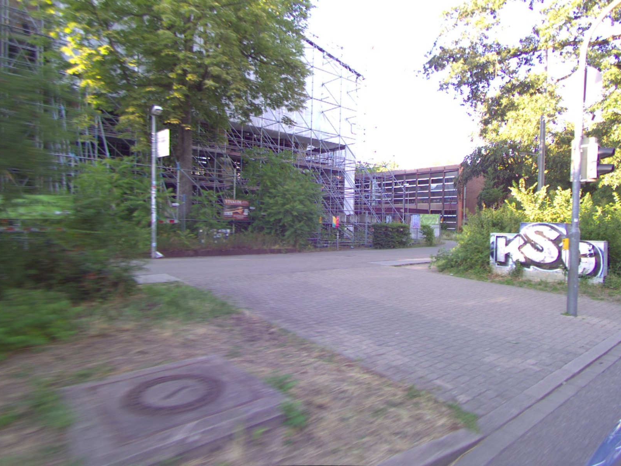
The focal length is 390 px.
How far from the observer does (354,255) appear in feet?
49.6

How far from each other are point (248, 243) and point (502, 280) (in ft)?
29.4

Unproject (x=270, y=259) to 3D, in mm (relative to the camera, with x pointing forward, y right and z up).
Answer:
(12629, -1305, -817)

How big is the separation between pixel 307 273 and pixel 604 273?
7.07 meters

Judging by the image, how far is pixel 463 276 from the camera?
34.4 ft

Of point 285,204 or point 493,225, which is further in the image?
point 285,204

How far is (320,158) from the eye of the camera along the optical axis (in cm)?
2867

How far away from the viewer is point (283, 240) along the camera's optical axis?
15.9 meters

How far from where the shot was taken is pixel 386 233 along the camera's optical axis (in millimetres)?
20450

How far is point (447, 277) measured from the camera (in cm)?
1017

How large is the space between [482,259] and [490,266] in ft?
1.02

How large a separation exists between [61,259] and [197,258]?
7.19 meters

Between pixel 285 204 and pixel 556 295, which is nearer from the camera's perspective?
pixel 556 295

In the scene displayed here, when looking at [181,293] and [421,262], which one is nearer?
[181,293]

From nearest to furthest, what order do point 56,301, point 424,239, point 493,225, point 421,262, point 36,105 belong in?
point 36,105 → point 56,301 → point 493,225 → point 421,262 → point 424,239

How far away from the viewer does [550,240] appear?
9.74m

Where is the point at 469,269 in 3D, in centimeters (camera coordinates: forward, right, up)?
(1109, 464, -102)

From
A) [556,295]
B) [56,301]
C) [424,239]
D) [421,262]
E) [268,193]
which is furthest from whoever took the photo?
[424,239]

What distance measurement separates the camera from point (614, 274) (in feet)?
28.9

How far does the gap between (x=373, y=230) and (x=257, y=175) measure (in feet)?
21.3

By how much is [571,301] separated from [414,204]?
44956 mm

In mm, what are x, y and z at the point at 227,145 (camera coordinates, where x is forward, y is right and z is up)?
(25670, -5510, 5573)

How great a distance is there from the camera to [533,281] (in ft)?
31.7
